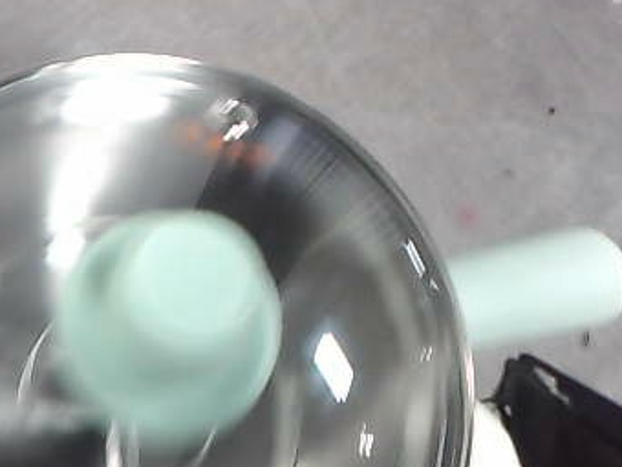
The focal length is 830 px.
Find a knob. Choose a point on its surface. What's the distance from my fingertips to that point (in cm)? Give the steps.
Where the fingertips would meet: at (208, 385), depth ≈ 12.3 cm
Knob: at (169, 323), depth ≈ 15.7 cm
Forward = object depth - fingertip depth = 15.7 - 12.3 = 3.4 cm
Right of the fingertips ≈ -0.7 cm
Down from the fingertips ≈ -0.4 cm
Total distance = sqrt(forward^2 + right^2 + down^2) = sqrt(3.4^2 + (-0.7)^2 + (-0.4)^2) = 3.5 cm
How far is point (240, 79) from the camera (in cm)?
23.7
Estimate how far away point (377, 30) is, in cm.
44.6
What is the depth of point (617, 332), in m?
0.396
